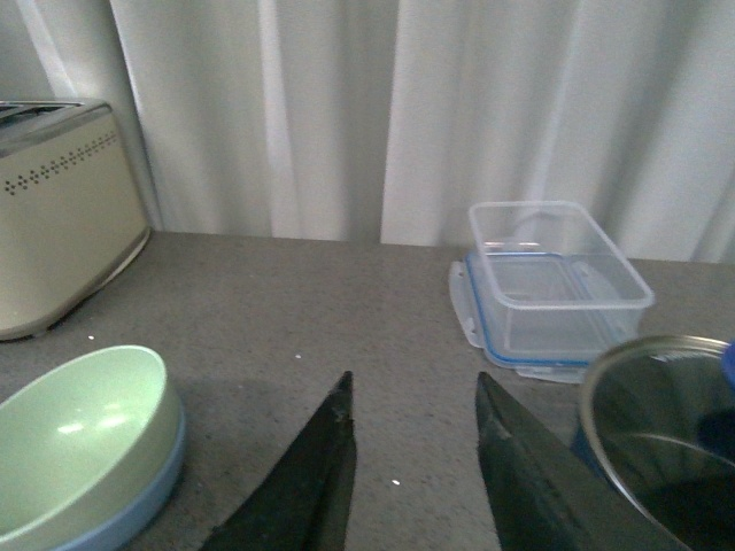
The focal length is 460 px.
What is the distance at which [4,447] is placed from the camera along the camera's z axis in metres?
0.287

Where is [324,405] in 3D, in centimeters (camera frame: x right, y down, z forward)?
(-0.8, 2.4, 8.6)

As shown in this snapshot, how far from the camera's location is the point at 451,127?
1.731ft

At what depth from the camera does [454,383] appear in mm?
396

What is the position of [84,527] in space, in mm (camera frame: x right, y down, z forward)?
(-145, 126, 231)

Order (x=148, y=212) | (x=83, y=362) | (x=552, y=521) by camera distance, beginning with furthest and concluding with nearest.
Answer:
(x=148, y=212), (x=83, y=362), (x=552, y=521)

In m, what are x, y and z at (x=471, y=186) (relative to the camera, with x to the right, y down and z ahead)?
(0.130, -0.119, 0.577)

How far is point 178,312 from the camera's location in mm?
487

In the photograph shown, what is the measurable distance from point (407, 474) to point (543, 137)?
395 mm

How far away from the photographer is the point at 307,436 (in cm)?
7.8

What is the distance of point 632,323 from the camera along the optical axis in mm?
384

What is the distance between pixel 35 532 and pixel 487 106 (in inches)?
20.93

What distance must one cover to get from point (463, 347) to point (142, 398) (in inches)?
10.91

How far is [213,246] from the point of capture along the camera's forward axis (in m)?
0.618

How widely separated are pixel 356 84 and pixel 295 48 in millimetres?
77

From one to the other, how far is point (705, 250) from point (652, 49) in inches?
10.78

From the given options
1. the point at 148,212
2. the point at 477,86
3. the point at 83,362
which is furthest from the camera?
the point at 148,212

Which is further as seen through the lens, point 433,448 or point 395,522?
point 433,448

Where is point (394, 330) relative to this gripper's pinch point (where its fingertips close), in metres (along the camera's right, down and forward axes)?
(0.019, 0.027, 0.360)

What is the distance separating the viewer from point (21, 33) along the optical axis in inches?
20.74

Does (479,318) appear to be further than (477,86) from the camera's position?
No

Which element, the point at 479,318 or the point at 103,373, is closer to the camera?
the point at 103,373

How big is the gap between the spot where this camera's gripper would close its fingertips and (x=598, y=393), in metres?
0.218

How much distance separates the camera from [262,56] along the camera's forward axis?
19.85 inches

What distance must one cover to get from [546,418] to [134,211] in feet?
1.743

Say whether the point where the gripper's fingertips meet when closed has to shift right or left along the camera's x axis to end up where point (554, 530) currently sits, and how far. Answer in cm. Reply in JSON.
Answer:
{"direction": "right", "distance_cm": 1.9}

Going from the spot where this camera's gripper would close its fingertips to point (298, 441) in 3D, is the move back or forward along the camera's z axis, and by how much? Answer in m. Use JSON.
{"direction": "back", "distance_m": 0.024}
